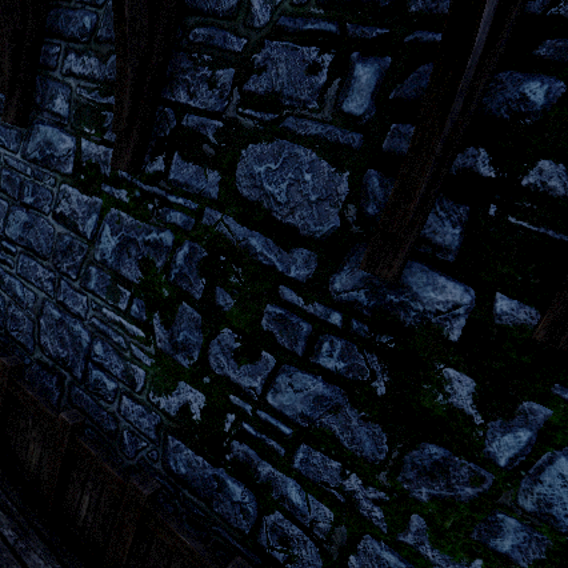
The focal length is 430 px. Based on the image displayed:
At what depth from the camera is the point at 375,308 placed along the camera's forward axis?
8.57ft

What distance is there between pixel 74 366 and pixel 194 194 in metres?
2.12

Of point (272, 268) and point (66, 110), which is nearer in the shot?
point (272, 268)

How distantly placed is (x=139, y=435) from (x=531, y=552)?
2.80m

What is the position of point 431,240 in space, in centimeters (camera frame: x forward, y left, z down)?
(247, -79, -23)

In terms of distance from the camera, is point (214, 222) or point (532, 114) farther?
point (214, 222)

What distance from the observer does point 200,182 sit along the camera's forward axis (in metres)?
3.16

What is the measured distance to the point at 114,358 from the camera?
364 centimetres

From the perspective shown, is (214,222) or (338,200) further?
(214,222)

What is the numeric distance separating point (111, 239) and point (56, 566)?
9.18 feet

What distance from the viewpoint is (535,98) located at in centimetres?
226

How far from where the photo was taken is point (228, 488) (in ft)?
10.2

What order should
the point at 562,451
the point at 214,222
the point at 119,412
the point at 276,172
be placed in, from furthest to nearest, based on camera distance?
the point at 119,412 > the point at 214,222 > the point at 276,172 > the point at 562,451

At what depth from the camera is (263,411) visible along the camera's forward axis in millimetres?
2967

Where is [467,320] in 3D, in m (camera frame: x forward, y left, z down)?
(2.40, -0.96, 0.20)

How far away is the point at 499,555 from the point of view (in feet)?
7.70

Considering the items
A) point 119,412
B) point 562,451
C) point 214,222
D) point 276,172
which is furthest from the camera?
point 119,412

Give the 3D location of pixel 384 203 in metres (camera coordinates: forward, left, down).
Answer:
(2.58, -0.57, -0.46)

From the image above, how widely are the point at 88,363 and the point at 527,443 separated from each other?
342 cm

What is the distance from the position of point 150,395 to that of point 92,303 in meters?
1.03

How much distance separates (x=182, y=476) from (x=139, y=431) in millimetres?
554

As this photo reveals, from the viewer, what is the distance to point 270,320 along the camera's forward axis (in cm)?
293

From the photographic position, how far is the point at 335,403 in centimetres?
273
